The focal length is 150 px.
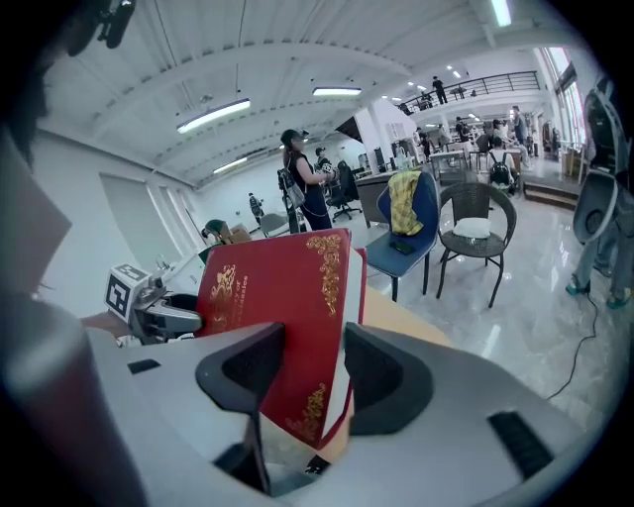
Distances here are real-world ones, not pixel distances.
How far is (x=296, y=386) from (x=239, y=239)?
16.992 ft

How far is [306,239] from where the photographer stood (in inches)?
4.39

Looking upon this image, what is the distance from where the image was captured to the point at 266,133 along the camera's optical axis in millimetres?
3731

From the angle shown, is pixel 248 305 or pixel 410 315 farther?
pixel 410 315

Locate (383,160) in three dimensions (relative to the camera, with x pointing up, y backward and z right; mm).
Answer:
(2829, -4014, 2093)

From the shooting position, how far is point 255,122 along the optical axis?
276.8cm

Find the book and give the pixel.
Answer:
(277,297)

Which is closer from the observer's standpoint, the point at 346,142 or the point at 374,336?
the point at 374,336

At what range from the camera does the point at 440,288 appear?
0.835m

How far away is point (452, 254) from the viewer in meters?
1.137

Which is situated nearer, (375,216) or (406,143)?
(375,216)

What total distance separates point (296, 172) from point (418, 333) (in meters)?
1.394

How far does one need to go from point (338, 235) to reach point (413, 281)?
1287 mm

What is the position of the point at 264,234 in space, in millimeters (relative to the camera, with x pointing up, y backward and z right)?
(278, -2333, -839)

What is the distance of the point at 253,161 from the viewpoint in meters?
4.678

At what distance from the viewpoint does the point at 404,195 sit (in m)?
0.819

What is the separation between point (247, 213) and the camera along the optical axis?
511.9cm

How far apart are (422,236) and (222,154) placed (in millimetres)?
5434
